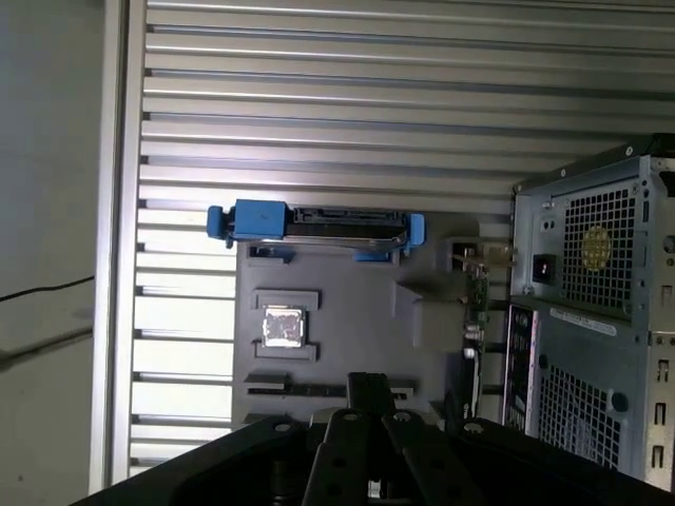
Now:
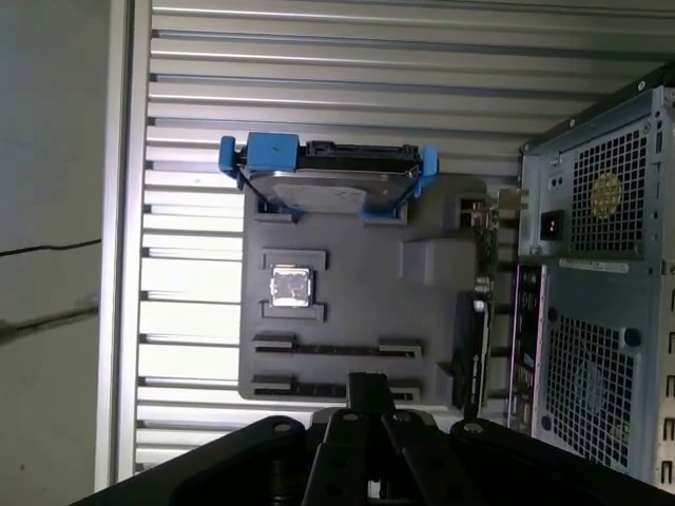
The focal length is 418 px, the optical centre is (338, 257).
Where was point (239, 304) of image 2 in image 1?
[233, 342]
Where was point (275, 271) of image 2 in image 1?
[268, 312]
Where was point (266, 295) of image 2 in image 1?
[258, 335]
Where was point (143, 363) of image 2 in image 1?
[137, 401]
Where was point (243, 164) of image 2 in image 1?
[230, 231]
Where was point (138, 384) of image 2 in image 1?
[132, 421]
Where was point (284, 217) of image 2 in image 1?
[275, 261]
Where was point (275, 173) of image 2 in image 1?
[263, 240]
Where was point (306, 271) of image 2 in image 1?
[298, 312]
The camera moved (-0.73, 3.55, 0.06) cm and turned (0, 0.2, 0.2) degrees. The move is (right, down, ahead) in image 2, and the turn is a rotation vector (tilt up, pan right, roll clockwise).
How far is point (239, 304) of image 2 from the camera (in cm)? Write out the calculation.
Same point in image 1: (233, 342)
Lens distortion: small
With the camera's turn undone = (233, 342) rotated by (0, -0.2, -0.2) degrees = (232, 342)
Shift in y = 342 - 304 = 38 px
Pixels from centre = 342 - 257 = 85 px
Depth = (focal length × move down - pixels from centre × move ahead) / shift = (418 × 3.55 - 85 × 0.06) / 38 = (1483.9 - 5.1) / 38 = 1478.8 / 38 = 38.9 cm
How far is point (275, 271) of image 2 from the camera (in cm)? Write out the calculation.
Same point in image 1: (268, 312)
Lens distortion: small
With the camera's turn undone = (268, 312) rotated by (0, -0.2, -0.2) degrees = (267, 312)
Shift in y = 312 - 271 = 41 px
Pixels from centre = 312 - 257 = 55 px
Depth = (focal length × move down - pixels from centre × move ahead) / shift = (418 × 3.55 - 55 × 0.06) / 41 = (1483.9 - 3.3) / 41 = 1480.6 / 41 = 36.1 cm
